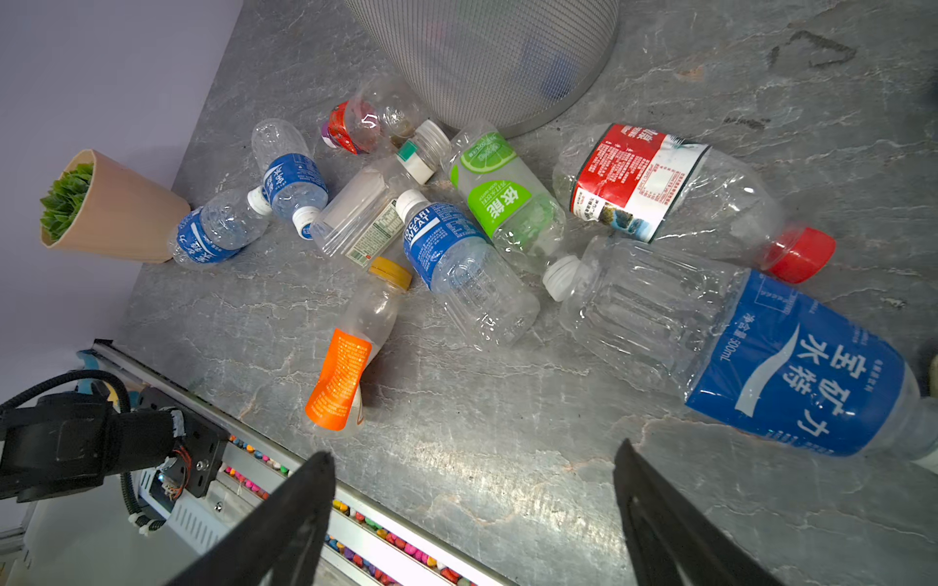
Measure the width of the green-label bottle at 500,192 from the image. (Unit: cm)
Close to 5.4 centimetres.
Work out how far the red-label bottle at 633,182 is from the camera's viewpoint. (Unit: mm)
Looks like 225 millimetres.
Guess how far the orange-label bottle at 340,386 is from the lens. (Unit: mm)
That's 277 millimetres.
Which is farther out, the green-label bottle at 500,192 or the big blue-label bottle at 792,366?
Looks like the green-label bottle.
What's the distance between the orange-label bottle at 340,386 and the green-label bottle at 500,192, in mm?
Close to 200 millimetres.
